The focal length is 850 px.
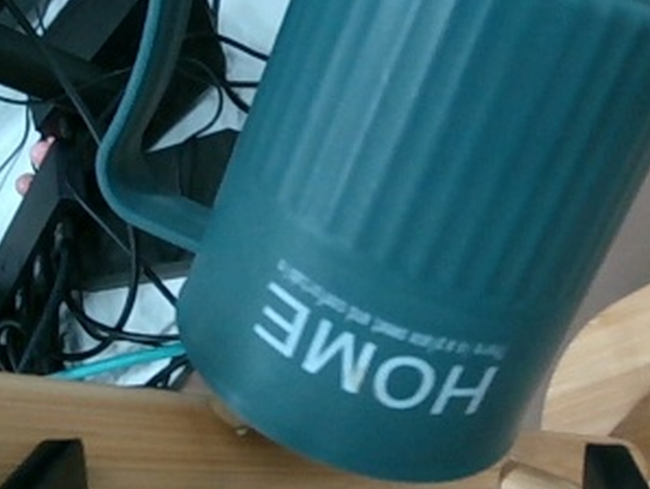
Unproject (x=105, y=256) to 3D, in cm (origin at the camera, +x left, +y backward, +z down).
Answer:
(14.9, -59.3, 0.7)

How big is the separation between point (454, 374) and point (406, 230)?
27 millimetres

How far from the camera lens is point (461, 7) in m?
0.12

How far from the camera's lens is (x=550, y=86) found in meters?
0.12

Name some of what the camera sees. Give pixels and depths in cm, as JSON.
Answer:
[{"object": "cup", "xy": [448, 210], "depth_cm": 13.0}]

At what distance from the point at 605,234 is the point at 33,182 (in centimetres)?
57.1

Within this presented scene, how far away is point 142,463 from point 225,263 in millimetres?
44

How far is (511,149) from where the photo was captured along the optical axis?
0.12m

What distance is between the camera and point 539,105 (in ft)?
0.40

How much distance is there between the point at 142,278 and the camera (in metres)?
0.58

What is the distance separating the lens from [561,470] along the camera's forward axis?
23.5cm

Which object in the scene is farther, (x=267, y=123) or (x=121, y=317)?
(x=121, y=317)

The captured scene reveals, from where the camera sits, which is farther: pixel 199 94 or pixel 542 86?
pixel 199 94

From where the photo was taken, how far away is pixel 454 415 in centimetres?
14.5

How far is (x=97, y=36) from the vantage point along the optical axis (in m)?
0.66

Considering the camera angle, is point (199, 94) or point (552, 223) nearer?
point (552, 223)

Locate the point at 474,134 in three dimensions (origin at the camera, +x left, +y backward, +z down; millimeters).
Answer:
(-22, -125, -17)

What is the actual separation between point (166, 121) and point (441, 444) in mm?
519
